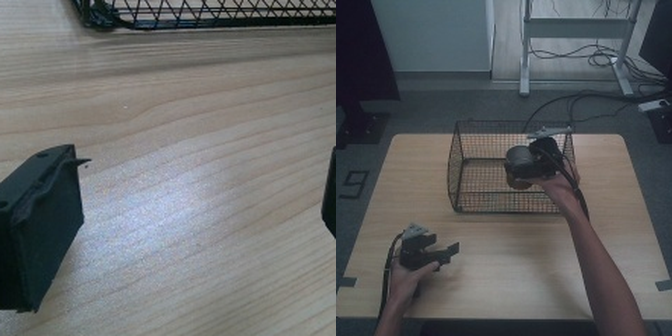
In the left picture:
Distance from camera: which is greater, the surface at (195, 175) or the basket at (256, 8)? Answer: The more distant is the basket at (256, 8).
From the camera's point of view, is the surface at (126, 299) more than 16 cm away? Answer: no
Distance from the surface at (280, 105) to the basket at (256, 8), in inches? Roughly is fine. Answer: About 3 in, straight-line.
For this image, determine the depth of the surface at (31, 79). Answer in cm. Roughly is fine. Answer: Somewhere near 15 cm.
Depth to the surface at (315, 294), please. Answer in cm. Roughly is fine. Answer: Approximately 13 cm.
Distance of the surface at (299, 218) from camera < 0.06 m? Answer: no
